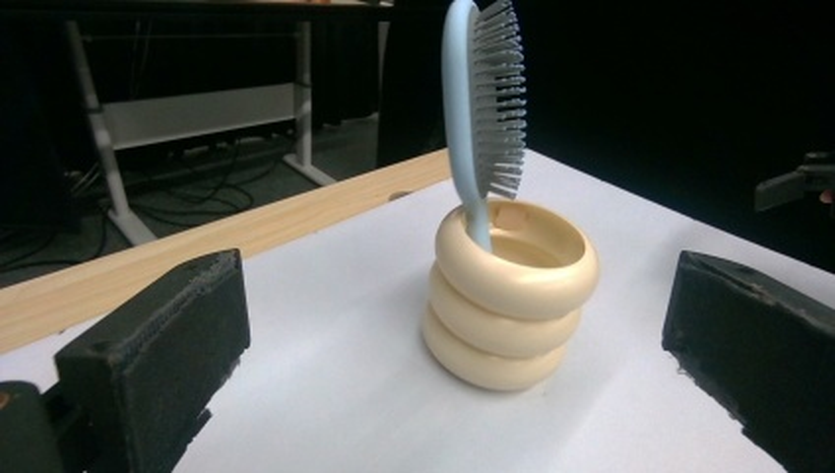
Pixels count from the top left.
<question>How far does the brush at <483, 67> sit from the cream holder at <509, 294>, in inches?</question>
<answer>4.8 in</answer>
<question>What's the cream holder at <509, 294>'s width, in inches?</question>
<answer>3.8 in or so.</answer>
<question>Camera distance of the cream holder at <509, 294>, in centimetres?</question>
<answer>I'd estimate 23.6 cm.</answer>
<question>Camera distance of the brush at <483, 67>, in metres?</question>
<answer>Its depth is about 0.221 m.</answer>
